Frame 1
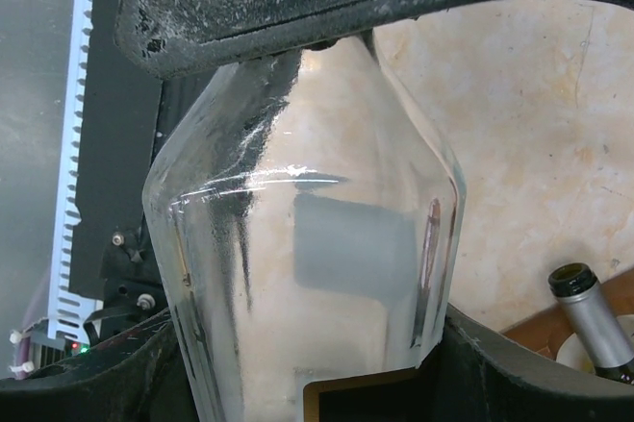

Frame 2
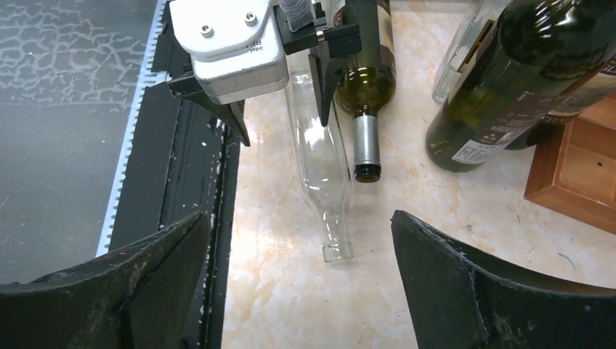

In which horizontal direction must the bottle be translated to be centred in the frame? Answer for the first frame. left
